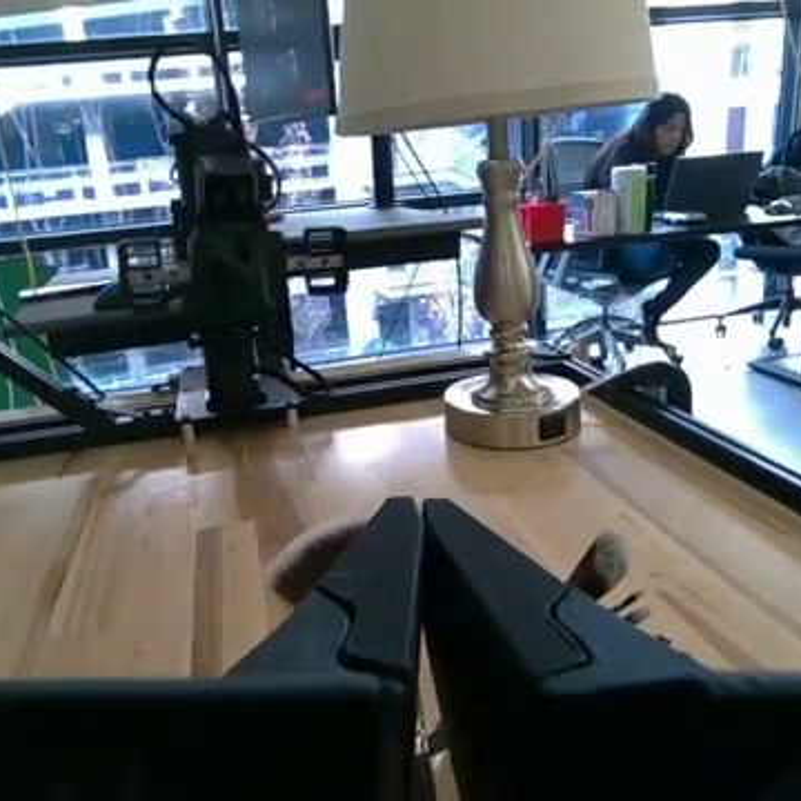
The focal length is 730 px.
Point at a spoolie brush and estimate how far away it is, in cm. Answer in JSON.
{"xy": [299, 566], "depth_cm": 25.2}
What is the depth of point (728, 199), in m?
2.788
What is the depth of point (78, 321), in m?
1.104
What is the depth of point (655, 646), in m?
0.065
